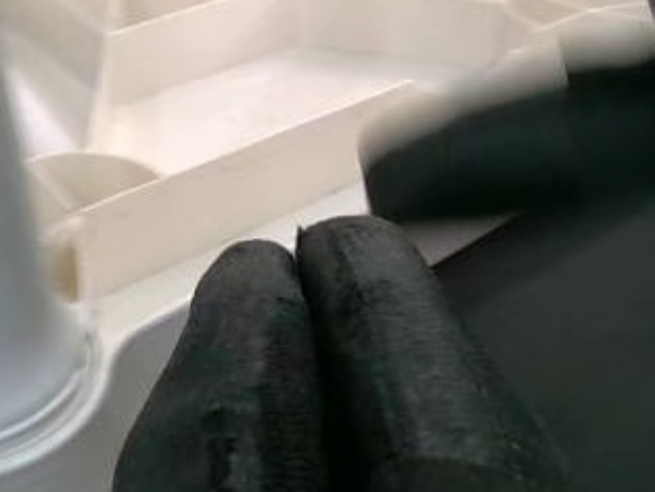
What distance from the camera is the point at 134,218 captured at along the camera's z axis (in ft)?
0.75

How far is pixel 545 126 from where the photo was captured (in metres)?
0.16

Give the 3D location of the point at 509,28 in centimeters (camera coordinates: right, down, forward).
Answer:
(7.6, -9.2, 36.1)

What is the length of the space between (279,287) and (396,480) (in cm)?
2.4

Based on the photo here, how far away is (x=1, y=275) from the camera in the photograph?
154 millimetres

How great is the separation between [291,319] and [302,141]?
0.598 ft

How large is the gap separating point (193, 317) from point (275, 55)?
1.019ft

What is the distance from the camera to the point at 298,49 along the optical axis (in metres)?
0.38

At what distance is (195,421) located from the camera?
0.06 metres

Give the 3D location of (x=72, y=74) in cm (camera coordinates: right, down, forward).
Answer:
(-10.8, -7.3, 34.8)

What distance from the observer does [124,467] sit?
0.219ft

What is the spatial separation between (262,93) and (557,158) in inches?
8.27

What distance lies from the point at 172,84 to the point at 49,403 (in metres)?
0.21

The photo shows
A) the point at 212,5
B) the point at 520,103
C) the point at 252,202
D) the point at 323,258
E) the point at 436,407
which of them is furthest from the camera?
the point at 212,5

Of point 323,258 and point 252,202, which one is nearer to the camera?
point 323,258

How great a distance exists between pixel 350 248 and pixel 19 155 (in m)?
0.09

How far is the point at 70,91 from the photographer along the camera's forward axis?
0.34 m

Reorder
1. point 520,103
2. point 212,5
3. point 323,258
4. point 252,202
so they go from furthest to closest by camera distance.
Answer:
point 212,5, point 252,202, point 520,103, point 323,258

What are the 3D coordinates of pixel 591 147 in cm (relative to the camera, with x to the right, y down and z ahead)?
(4.7, -1.8, 15.6)

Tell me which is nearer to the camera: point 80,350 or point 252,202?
point 80,350

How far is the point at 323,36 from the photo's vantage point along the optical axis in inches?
15.02

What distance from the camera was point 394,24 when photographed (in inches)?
14.77
